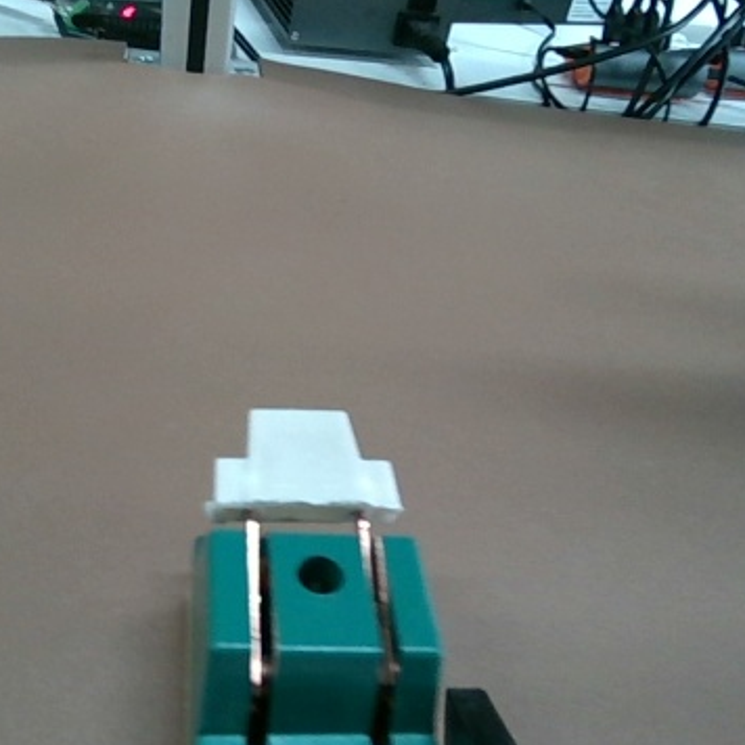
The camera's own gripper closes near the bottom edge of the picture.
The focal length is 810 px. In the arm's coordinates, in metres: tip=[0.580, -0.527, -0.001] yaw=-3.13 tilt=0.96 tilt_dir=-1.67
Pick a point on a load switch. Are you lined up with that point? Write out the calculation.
Load switch: at (317, 668)
Where the gripper would land if it went straight down: (208, 709)
Error right in the image ≈ 0.016 m
Error up in the image ≈ -0.010 m, ignoring height (the point only appears above the landing spot because of the viewpoint)
Image right, in the arm's axes = (cos(yaw), sin(yaw)) = (cos(-3.13), sin(-3.13)) = (-1.000, -0.012)
Image up, in the arm's axes = (-sin(yaw), cos(yaw)) = (0.012, -1.000)
Move = error right * image right + error up * image up = 0.016 * (-1.000, -0.012) + (-0.010) * (0.012, -1.000) = (-0.016, 0.010) m
Goal = tip + move = (0.580, -0.527) + (-0.016, 0.010) = (0.564, -0.517) m
Distance to move = sqrt((-0.016)^2 + 0.010^2) = 0.019 m
Lined up (within 0.02 m)? 0.019 < 0.02, so yes
